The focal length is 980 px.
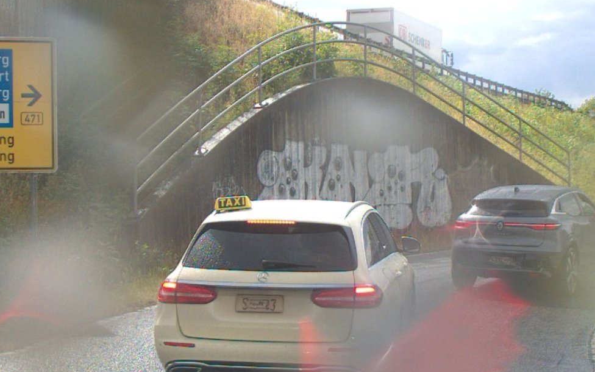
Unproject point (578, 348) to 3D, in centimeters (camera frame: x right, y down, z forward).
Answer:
(288, 159, 1001)

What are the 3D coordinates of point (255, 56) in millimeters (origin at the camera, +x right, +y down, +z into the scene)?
(-973, -2906, 23218)

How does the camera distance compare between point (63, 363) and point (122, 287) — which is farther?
point (122, 287)

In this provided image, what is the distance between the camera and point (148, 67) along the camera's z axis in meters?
21.2

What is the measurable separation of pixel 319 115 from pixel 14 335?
1162 cm

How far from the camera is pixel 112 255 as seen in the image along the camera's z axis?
16732 millimetres

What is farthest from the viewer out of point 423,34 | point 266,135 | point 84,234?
point 423,34

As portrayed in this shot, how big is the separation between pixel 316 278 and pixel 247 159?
12818 millimetres

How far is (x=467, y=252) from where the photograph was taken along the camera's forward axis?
14079 millimetres

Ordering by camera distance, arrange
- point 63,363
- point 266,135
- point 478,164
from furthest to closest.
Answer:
point 478,164, point 266,135, point 63,363

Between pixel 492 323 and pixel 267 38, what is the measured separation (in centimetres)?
1424

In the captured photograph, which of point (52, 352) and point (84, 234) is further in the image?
point (84, 234)

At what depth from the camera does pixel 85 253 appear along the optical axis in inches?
656

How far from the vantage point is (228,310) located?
656cm

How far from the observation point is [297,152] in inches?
824

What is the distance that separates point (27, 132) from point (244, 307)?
7.92m

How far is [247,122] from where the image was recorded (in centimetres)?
1973

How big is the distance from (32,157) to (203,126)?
5.39 m

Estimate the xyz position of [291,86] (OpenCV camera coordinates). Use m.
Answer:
(-0.14, -2.07, 21.59)

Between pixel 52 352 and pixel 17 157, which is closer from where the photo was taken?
pixel 52 352

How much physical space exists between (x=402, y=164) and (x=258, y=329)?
673 inches

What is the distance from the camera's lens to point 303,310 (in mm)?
6793

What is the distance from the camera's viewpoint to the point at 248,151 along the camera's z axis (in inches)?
771
